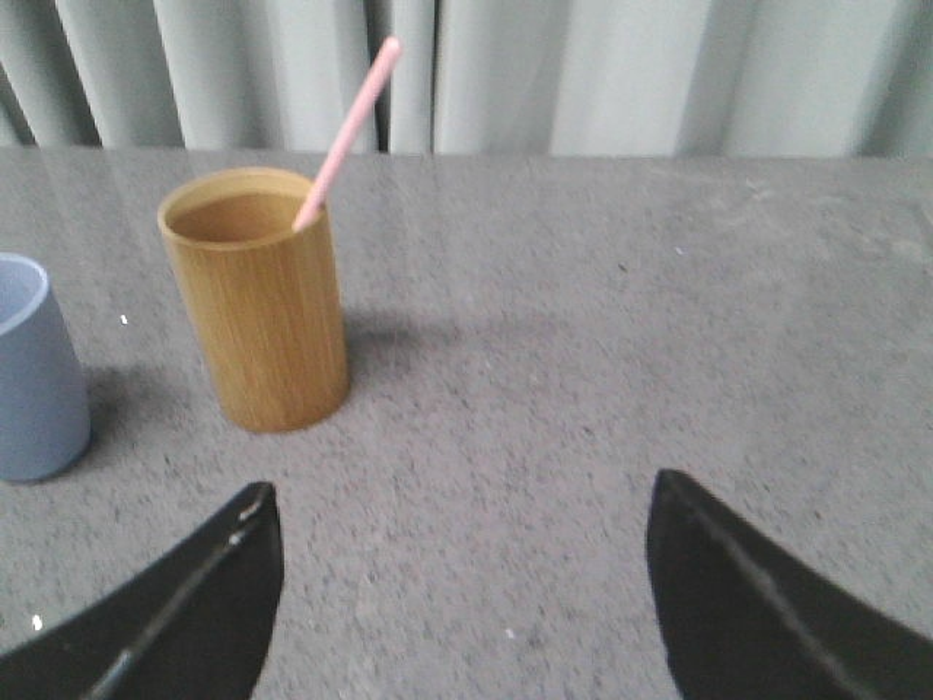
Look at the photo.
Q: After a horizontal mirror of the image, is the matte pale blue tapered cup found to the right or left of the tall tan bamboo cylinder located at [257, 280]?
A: right
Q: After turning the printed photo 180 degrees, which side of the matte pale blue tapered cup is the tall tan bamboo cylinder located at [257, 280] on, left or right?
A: left
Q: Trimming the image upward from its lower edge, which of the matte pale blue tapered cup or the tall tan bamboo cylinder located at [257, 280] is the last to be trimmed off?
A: the tall tan bamboo cylinder
